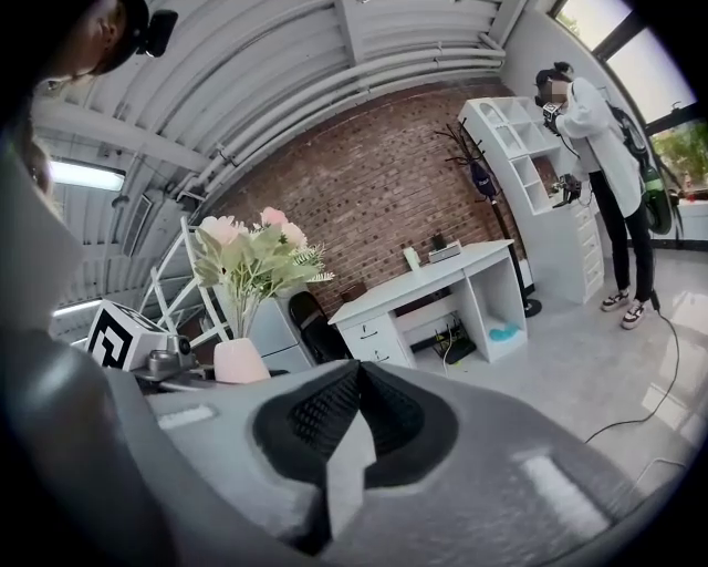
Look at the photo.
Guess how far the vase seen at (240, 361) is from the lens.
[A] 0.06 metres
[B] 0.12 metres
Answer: B
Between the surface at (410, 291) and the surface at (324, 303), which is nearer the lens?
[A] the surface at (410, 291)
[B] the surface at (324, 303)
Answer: A
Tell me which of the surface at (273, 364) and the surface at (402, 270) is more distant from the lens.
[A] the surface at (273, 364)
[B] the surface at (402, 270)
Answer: B
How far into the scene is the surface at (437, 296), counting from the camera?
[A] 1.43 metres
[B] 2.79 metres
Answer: A
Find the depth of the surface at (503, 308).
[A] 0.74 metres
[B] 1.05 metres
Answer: B
